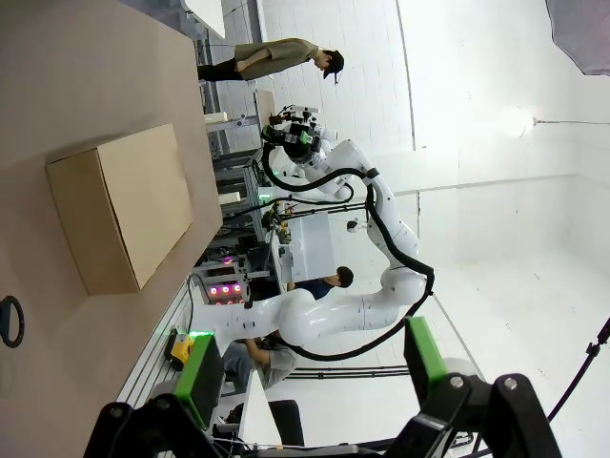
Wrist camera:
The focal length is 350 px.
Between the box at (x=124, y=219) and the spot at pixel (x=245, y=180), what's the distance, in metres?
2.01 m
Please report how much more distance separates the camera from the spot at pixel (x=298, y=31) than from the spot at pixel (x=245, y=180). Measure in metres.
1.12 m
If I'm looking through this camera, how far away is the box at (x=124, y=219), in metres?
0.37 m
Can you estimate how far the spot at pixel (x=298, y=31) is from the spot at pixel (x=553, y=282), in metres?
4.49 m
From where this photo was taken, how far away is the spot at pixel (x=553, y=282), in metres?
3.72 m
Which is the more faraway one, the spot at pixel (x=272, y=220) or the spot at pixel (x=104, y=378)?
the spot at pixel (x=272, y=220)
